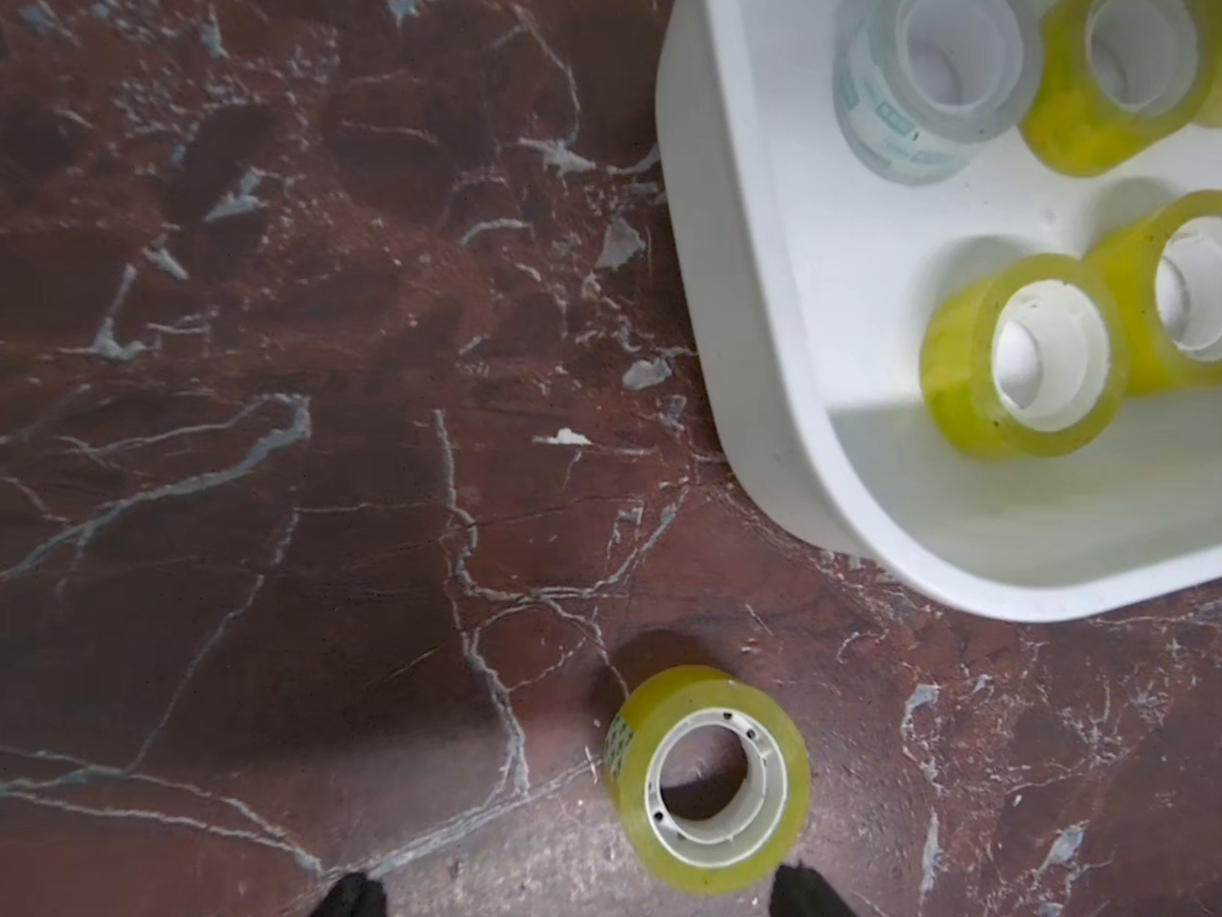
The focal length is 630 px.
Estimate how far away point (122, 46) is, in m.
0.146
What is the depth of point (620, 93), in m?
0.165
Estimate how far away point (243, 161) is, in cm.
15.1
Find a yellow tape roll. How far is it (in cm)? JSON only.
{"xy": [707, 856], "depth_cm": 15.3}
